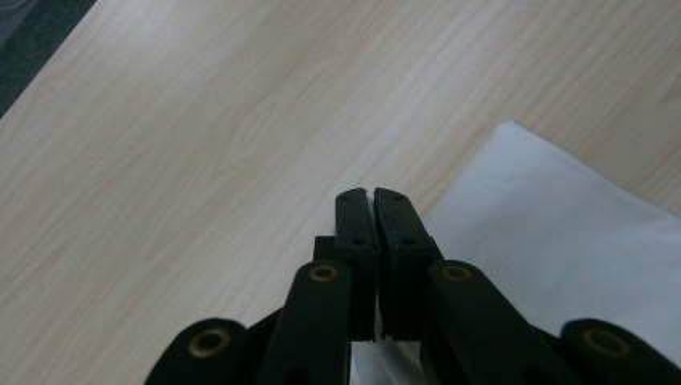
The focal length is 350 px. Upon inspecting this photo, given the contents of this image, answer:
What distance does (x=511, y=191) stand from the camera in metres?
0.197

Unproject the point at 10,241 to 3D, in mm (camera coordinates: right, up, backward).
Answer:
(-245, -36, -257)

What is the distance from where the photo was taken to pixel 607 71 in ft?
0.647

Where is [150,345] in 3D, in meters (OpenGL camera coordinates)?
(-0.127, -0.102, -0.230)

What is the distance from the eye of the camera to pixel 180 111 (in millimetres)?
242

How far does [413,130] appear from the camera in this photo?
21.2 centimetres

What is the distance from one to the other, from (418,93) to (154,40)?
193 millimetres

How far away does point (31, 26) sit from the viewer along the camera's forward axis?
1.145 metres

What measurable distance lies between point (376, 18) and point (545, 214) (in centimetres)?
15.7

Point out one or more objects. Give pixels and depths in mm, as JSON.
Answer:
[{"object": "cloth", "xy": [561, 233], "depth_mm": 190}]

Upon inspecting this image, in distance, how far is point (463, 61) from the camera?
0.211 m

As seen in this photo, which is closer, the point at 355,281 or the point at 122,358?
the point at 355,281

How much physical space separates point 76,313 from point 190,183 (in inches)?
4.85

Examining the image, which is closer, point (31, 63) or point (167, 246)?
point (167, 246)

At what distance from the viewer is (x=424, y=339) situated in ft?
0.246

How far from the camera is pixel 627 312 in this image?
0.597 ft

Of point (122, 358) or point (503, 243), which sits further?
point (122, 358)

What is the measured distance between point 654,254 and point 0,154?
439mm
